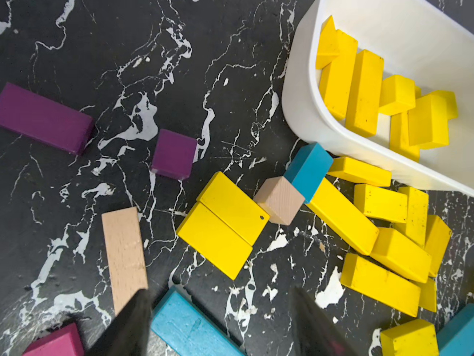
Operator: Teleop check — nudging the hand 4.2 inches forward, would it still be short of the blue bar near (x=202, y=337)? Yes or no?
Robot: No.
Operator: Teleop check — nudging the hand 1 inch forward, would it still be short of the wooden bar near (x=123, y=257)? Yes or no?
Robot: Yes.
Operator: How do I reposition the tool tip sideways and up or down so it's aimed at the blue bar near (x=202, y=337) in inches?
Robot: Left 0.6 inches / down 4.2 inches.
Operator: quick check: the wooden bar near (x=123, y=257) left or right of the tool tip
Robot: Left.
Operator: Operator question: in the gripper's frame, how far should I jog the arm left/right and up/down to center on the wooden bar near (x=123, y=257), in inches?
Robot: Left 2.8 inches / down 2.0 inches.
